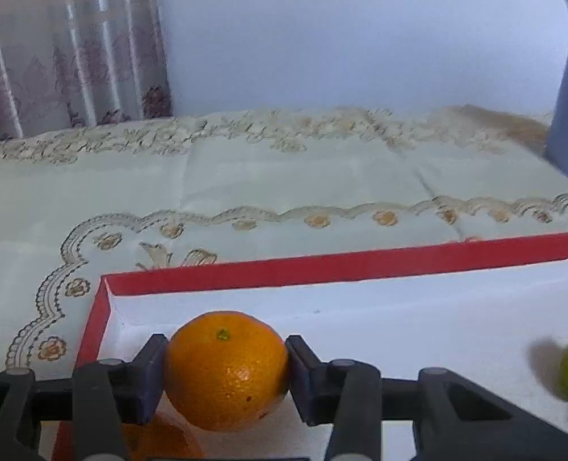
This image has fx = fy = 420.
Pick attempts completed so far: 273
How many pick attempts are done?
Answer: 273 pick attempts
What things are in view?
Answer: orange fruit, white tray with red rim, patterned tablecloth, curtain, black gripper
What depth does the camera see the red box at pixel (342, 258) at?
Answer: 21.6 cm
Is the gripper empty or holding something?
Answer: holding something
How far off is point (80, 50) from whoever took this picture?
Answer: 89.9 cm
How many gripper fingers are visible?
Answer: There are two gripper fingers visible.
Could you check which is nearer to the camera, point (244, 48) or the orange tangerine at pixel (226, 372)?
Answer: the orange tangerine at pixel (226, 372)
